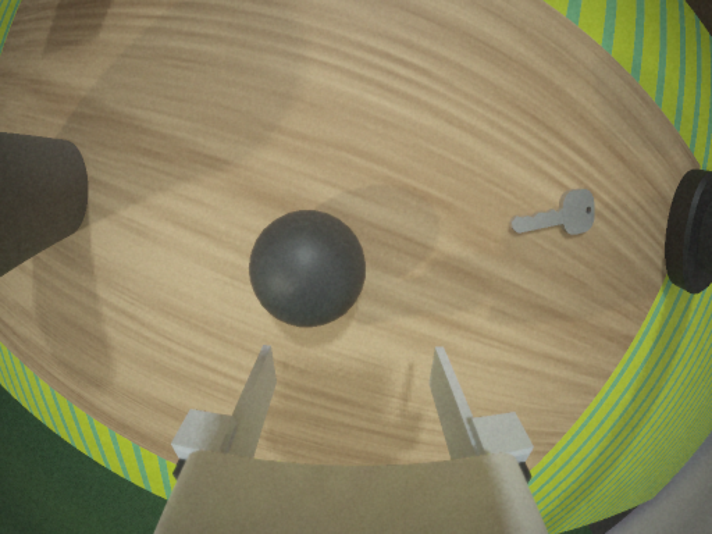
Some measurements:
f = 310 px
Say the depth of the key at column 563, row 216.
0.123 m
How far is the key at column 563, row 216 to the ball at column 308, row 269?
0.121 m
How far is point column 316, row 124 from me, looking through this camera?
0.115 m
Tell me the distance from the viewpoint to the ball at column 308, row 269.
0.090 m
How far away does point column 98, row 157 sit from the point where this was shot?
0.114 m
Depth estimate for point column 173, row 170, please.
0.119 m
